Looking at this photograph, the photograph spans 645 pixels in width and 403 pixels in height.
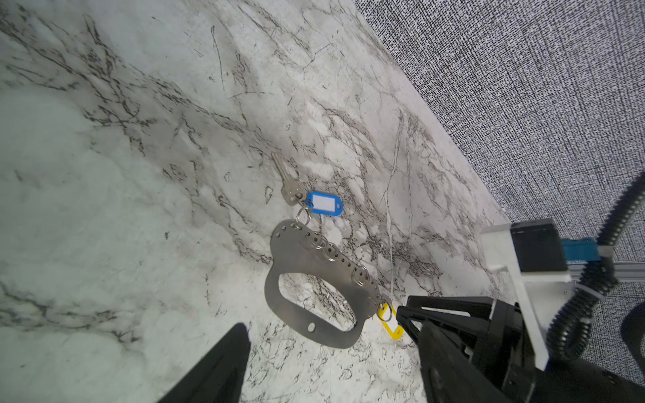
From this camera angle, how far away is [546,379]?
0.510ft

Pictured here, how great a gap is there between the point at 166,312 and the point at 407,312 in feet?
0.669

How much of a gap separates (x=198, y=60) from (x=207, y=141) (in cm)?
7.1

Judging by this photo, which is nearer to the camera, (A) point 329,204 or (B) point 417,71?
(A) point 329,204

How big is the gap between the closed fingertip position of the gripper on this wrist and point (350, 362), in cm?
17.5

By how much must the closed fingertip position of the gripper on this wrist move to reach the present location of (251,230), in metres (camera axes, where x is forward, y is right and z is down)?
(0.107, -0.071, -0.032)

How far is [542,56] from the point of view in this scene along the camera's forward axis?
370 mm

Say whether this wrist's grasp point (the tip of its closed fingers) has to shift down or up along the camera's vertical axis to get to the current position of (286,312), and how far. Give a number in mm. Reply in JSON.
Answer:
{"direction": "down", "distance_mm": 39}

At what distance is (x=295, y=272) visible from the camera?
21.8 centimetres

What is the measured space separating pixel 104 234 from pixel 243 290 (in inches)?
3.83

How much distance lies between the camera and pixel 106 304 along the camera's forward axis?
14.0 cm

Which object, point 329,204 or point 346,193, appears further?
point 346,193

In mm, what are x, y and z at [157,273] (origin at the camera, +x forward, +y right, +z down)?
(157, -122, 43)

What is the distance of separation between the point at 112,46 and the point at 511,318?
37.4cm

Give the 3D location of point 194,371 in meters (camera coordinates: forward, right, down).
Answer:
(0.067, -0.041, 0.046)

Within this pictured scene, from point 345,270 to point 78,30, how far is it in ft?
0.920

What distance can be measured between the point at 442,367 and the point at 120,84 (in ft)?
0.824

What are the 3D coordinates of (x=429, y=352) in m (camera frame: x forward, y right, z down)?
(0.084, 0.036, 0.051)

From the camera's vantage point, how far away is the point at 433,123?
449mm

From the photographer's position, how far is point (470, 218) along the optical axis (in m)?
0.467

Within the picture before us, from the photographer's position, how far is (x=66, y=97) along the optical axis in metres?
0.147

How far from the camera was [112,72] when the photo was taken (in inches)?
6.45

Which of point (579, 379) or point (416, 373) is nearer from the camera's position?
point (579, 379)

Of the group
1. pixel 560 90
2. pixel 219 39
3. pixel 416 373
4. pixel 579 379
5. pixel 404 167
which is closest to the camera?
pixel 579 379

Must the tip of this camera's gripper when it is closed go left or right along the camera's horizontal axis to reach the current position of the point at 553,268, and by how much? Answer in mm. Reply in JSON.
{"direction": "right", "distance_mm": 151}

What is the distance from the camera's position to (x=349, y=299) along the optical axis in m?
0.247

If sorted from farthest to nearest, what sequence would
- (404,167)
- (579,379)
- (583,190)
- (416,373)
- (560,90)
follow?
(583,190)
(560,90)
(404,167)
(416,373)
(579,379)
